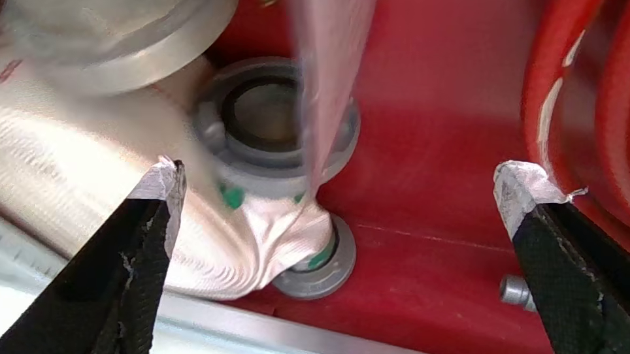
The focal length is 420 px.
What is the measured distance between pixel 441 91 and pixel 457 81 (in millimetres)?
13

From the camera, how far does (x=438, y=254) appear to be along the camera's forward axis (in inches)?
18.27

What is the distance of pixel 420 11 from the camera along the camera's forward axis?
242 mm

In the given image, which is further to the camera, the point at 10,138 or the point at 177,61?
the point at 10,138

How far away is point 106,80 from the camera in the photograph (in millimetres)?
164

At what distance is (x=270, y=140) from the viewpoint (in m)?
0.25

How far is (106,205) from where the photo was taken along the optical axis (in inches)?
10.93

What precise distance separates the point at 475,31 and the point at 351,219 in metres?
0.27

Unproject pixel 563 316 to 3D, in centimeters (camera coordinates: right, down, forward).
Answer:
(5.6, 3.1, 9.4)

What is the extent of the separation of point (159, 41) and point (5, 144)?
5.14 inches

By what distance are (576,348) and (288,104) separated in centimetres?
20.8

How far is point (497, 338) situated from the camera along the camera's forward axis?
0.41 meters

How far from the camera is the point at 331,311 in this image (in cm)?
44.4

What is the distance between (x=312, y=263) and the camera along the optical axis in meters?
0.42

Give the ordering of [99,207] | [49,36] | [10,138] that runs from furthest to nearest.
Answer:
[99,207] → [10,138] → [49,36]

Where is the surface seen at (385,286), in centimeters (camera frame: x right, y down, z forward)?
(7.6, 11.8, 45.4)

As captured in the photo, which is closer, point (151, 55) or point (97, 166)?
point (151, 55)
